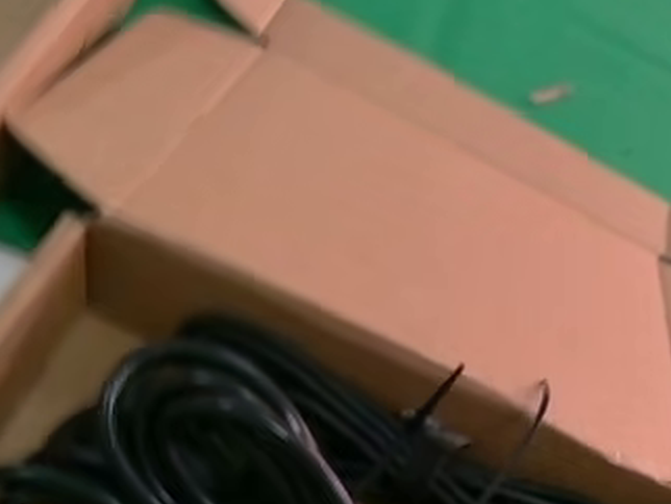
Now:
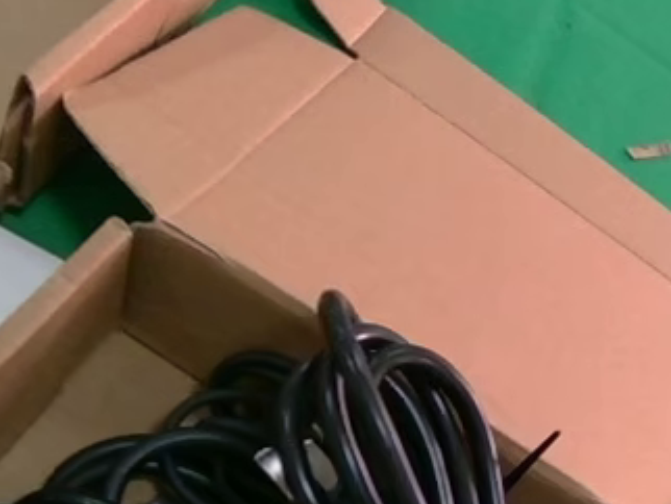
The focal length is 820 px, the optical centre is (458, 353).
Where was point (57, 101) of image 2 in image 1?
[2, 121]
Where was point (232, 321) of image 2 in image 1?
[181, 292]
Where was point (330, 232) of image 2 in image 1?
[256, 205]
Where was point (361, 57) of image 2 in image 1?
[270, 44]
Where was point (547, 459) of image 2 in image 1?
[464, 373]
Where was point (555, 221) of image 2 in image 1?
[464, 170]
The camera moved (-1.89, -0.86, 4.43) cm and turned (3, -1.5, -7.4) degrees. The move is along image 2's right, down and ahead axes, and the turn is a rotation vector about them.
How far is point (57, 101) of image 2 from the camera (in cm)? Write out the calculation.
In image 1: (2, 121)
Lens distortion: small
Without the rotation = (2, 121) rotated by (-3, 1.5, 7.4) degrees = (66, 116)
Shift in y = 116 - 101 = 15 px
Pixels from centre = 116 - 353 = -237 px
Depth = (focal length * move down - pixels from centre * move ahead) / shift = (820 * (-0.86) - (-237) * 4.43) / 15 = (-705.2 - (-1049.91)) / 15 = 344.71 / 15 = 23.0 cm
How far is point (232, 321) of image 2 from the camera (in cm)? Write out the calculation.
In image 1: (181, 292)
Lens distortion: small
Without the rotation = (181, 292) rotated by (-3, 1.5, 7.4) degrees = (213, 302)
Shift in x = 213 - 232 = -19 px
Pixels from centre = 213 - 458 = -245 px
Depth = (focal length * move right - pixels from centre * move ahead) / shift = (820 * (-1.89) - (-245) * 4.43) / (-19) = (-1549.8 - (-1085.35)) / (-19) = -464.45 / (-19) = 24.4 cm
